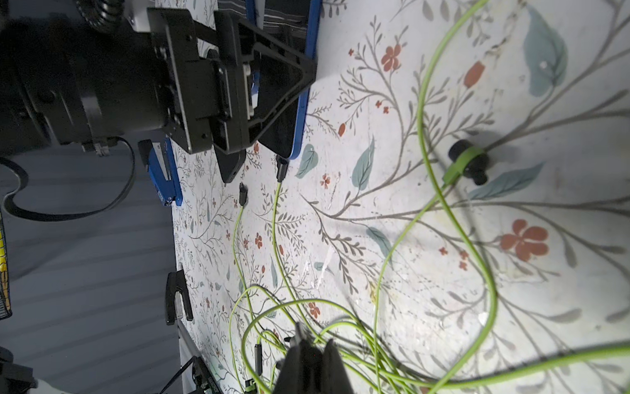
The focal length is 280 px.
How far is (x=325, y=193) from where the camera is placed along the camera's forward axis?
0.687 ft

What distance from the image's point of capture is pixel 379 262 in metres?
0.172

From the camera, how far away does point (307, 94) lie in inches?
8.41

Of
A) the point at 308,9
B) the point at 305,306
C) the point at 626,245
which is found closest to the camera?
the point at 626,245

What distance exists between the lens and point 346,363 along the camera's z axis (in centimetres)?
8.1

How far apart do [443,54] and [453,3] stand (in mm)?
19

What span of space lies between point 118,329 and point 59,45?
717mm

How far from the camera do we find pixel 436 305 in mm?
144

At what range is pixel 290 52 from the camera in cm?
18.1

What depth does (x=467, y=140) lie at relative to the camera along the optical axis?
0.127m

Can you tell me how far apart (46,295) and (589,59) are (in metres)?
0.840

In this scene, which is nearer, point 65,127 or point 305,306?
point 65,127

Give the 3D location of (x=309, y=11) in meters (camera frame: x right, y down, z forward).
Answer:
(-0.004, -0.120, 0.197)

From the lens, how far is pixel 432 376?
14.8 centimetres

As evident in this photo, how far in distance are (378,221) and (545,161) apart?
3.37 inches

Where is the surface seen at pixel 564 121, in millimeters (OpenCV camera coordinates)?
(89, -25, 100)

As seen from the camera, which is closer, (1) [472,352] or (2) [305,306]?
(1) [472,352]

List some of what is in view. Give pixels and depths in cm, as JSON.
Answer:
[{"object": "black plug", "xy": [280, 169], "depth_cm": 24.9}]
